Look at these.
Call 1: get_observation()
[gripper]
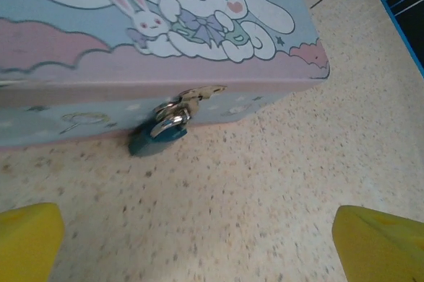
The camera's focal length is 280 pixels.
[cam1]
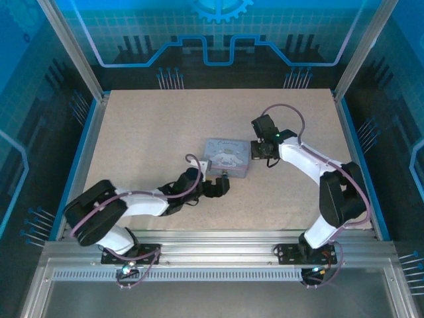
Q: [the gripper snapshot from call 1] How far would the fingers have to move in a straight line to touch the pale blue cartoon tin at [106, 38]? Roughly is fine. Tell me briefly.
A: Estimated at 7 centimetres.
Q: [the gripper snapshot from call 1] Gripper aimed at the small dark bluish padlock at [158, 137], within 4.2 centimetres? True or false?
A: True.
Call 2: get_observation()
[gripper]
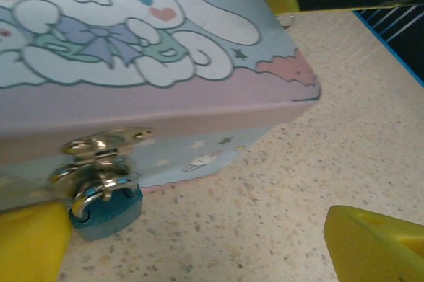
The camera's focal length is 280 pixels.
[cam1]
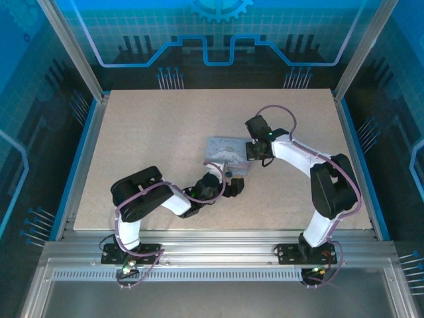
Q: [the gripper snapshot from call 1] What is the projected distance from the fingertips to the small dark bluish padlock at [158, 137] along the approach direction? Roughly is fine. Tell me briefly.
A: It's 5 centimetres.
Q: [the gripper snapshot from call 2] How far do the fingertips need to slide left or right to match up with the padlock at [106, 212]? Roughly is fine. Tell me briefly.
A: Maybe 3 centimetres left.
